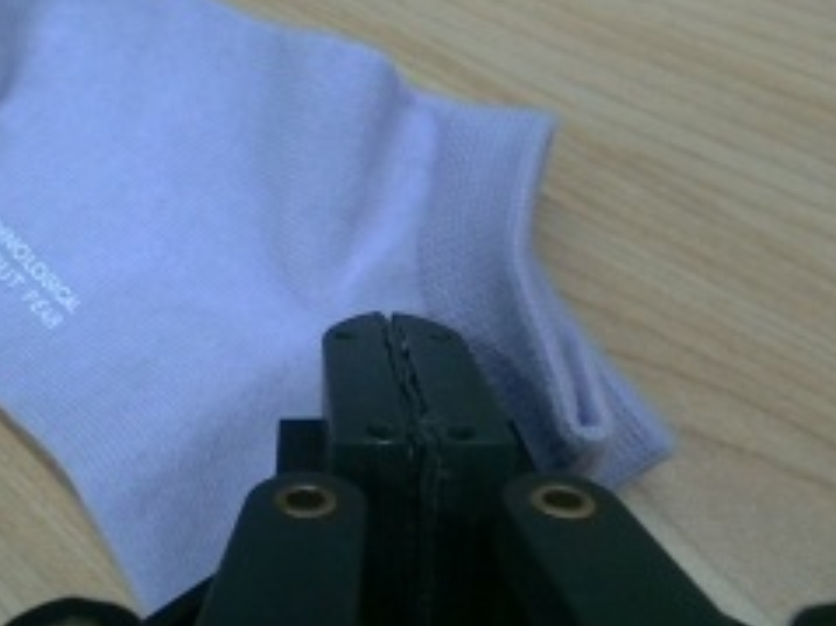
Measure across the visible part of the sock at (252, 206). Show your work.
Real size ≈ 7.9 cm
Edges: (19, 421), (398, 73)
Apparent size = sqrt((398 - 19)^2 + (421 - 73)^2) = 515 px
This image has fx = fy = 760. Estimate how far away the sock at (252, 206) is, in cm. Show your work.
Depth = focal length * real size / apparent size = 760 * 7.9 / 515 = 11.7 cm
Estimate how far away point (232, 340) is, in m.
0.099
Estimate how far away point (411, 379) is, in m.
0.085
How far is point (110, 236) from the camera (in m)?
0.115
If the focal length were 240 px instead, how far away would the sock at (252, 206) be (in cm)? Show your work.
Depth = focal length * real size / apparent size = 240 * 7.9 / 515 = 3.7 cm
